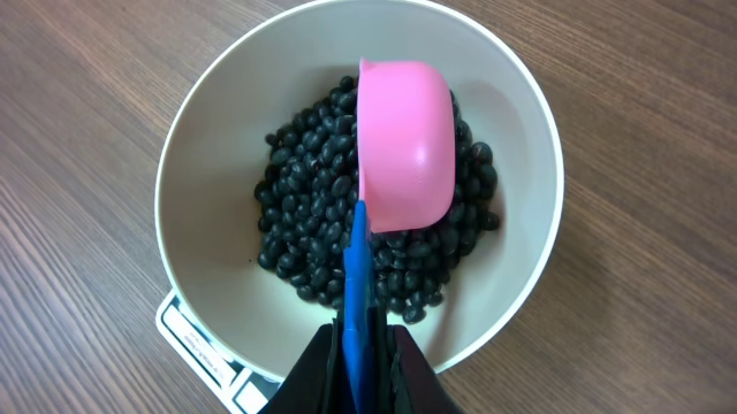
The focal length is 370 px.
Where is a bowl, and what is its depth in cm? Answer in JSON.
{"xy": [278, 70], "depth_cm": 19.3}
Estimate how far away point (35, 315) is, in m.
0.28
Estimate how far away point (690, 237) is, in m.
0.21
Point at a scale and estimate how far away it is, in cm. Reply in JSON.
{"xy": [244, 390], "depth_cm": 22.3}
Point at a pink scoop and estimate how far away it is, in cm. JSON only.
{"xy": [405, 107], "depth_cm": 14.5}
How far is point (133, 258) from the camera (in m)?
0.28
